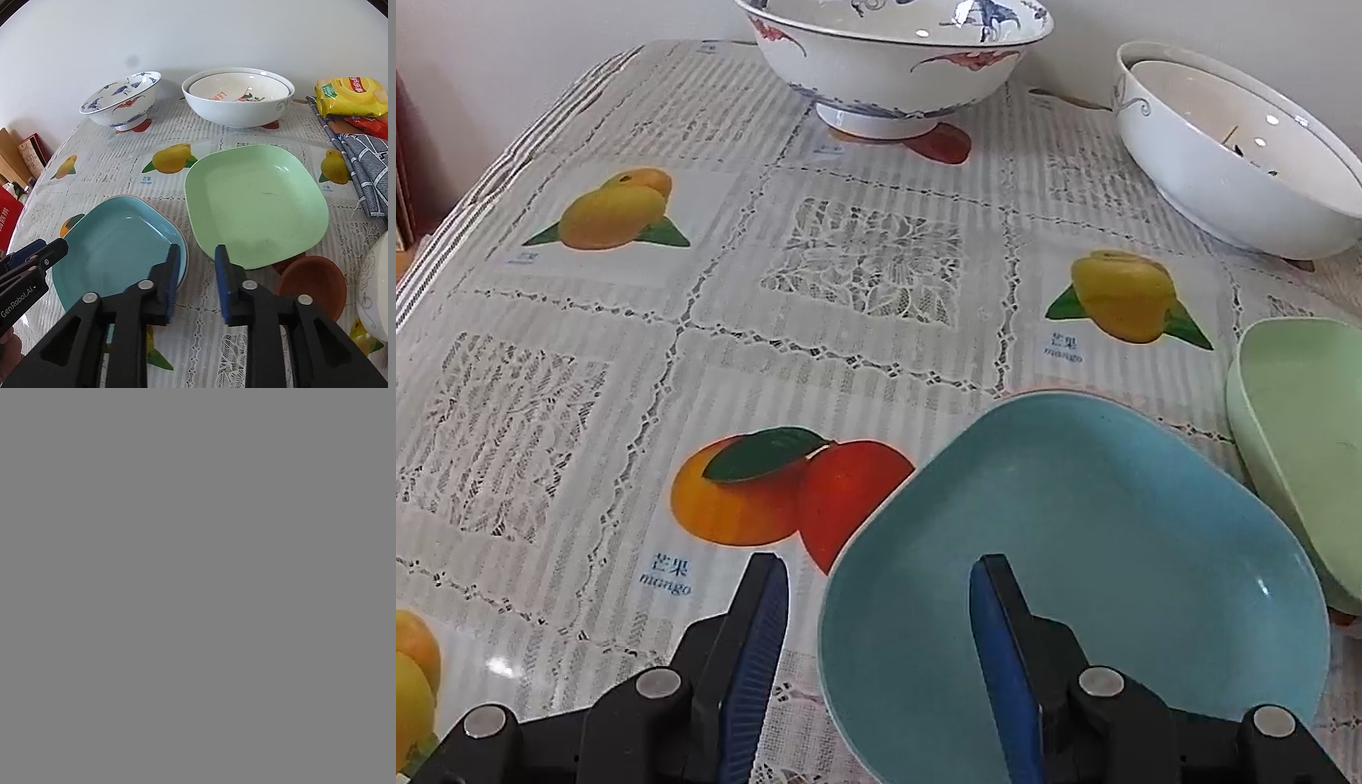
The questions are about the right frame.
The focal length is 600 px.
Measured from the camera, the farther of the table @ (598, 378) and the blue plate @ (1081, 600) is the table.
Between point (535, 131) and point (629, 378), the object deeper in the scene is point (535, 131).
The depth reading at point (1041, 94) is 385mm.
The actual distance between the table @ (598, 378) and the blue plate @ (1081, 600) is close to 186mm.
